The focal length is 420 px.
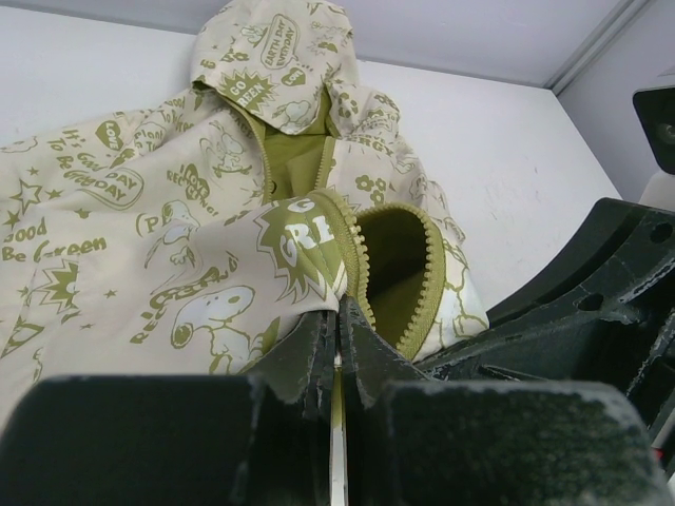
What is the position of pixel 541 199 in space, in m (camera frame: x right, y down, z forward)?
(0.295, -0.083, 0.595)

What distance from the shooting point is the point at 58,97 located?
1.350 ft

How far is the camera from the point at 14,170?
0.295m

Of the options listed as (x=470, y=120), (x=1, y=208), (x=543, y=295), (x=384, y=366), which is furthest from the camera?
(x=470, y=120)

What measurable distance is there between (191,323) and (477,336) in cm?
10.9

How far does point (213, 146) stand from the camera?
40.0 cm

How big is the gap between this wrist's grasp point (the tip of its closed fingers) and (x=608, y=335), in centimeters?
10.5

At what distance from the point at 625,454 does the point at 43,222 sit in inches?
13.42

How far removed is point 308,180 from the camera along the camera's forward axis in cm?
38.4

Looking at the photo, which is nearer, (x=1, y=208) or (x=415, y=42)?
(x=1, y=208)

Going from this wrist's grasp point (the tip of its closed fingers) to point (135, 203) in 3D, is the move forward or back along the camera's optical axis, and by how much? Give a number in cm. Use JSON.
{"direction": "forward", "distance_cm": 15.9}

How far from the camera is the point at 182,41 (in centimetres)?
51.0

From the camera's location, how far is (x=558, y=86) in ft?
2.601

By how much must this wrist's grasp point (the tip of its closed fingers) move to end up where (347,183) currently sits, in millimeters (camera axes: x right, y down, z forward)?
(9, -84, 223)

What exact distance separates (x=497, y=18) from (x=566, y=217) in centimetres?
33.0

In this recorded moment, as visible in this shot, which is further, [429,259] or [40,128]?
[40,128]

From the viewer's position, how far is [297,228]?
137 millimetres

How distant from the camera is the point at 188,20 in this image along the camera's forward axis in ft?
1.731

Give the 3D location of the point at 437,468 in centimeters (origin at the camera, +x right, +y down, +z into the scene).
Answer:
(0.7, 1.5, 2.9)

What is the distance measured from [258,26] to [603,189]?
0.579 metres

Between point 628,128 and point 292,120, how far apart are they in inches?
23.59

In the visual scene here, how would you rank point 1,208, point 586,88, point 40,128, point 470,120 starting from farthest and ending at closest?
point 586,88 > point 470,120 > point 40,128 > point 1,208

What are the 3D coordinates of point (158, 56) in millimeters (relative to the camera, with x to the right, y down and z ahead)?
(-212, -238, 484)

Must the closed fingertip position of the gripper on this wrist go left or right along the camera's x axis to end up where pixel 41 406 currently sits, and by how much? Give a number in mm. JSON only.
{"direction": "left", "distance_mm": 24}

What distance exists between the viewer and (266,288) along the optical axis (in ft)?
0.460

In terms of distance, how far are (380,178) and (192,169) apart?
0.170 metres

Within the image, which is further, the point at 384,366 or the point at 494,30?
the point at 494,30
